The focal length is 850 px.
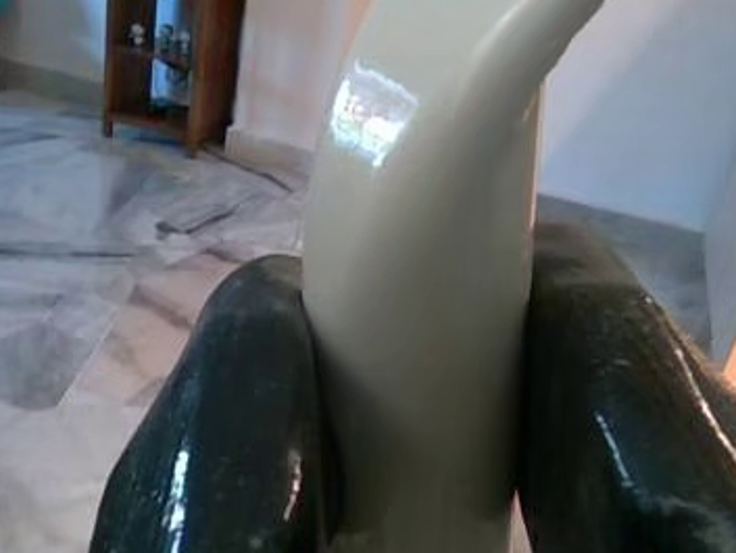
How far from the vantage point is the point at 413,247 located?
0.07 meters

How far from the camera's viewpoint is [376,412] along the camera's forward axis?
0.247 feet

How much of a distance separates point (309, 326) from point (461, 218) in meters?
0.02

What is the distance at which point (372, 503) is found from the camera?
0.263ft

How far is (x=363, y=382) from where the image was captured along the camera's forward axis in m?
0.07

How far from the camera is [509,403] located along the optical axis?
7.7 centimetres

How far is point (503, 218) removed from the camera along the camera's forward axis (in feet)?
0.23

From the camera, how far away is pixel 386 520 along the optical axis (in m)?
0.08

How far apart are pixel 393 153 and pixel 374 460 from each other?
0.03m

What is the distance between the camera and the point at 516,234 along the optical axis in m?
0.07

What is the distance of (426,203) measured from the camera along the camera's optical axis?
69 millimetres

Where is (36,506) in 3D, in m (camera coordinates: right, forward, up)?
(-0.467, 1.155, -0.323)

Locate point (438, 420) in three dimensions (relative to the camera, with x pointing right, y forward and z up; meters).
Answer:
(0.006, 0.075, -0.013)

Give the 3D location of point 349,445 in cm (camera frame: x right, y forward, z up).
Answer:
(-0.2, 7.8, -1.6)
